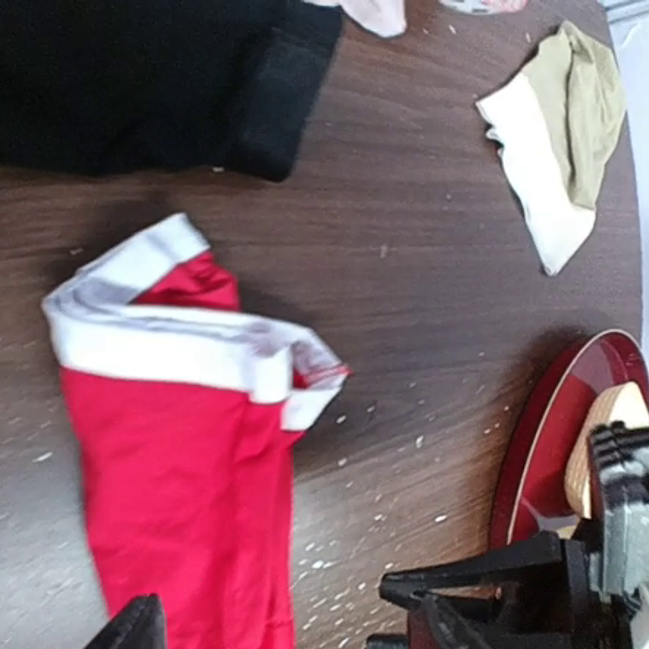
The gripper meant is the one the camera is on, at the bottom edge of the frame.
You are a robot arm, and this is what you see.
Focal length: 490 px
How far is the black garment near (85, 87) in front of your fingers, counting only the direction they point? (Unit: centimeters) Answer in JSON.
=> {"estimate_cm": 14}
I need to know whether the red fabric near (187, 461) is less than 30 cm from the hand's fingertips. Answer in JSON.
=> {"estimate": true}
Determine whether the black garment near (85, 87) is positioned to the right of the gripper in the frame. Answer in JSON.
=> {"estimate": false}
